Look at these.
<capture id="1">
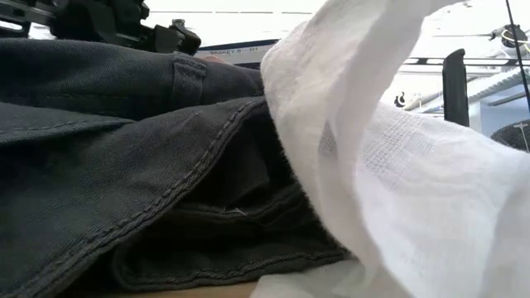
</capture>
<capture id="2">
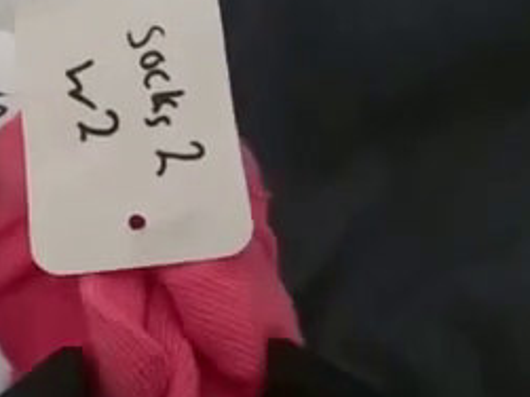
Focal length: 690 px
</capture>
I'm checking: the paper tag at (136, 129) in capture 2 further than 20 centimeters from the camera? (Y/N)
N
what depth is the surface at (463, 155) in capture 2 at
Roughly 17.3 centimeters from the viewpoint.
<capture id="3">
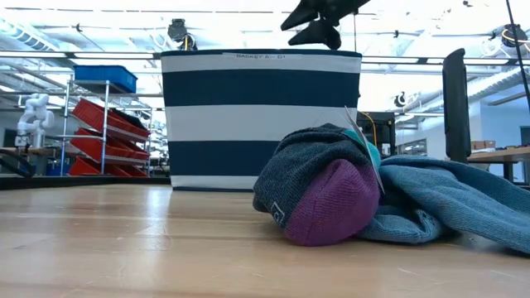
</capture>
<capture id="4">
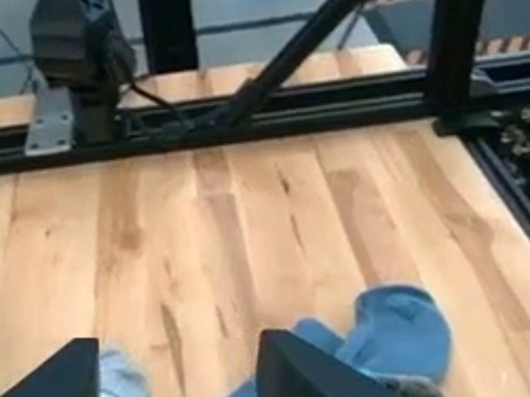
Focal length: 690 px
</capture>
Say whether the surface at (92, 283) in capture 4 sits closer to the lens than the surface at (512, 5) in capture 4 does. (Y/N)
Y
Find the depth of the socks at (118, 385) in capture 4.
It's about 46.5 centimeters away.
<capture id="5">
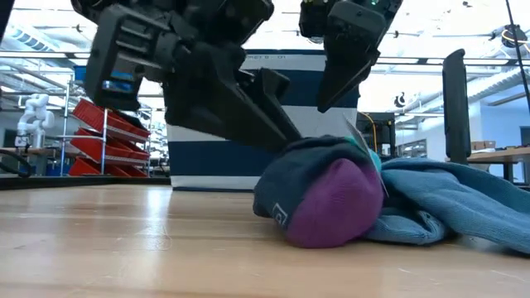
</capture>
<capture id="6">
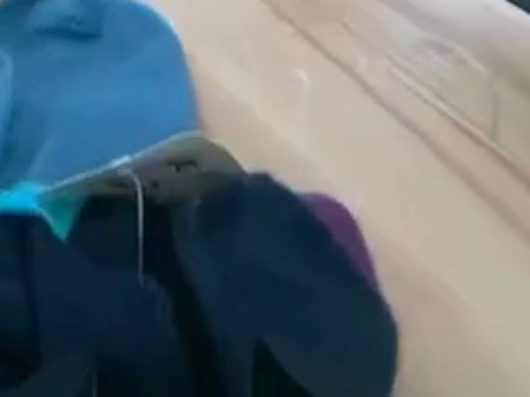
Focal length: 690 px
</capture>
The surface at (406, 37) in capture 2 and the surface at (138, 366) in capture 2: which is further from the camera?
It's the surface at (406, 37) in capture 2.
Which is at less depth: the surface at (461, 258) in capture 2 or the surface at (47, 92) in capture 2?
Looks like the surface at (47, 92) in capture 2.
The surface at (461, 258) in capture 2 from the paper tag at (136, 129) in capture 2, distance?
Around 9.0 centimeters.
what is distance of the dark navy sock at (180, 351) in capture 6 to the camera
Its depth is about 11.7 centimeters.
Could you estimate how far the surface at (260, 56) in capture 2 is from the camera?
Somewhere near 16.6 centimeters.
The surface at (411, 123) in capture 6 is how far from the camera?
Approximately 22.6 centimeters.
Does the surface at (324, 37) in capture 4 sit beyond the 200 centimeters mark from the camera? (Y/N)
N
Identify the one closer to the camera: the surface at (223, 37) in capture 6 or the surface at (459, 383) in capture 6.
The nearer one is the surface at (459, 383) in capture 6.
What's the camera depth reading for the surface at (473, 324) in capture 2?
I'd estimate 15.9 centimeters.
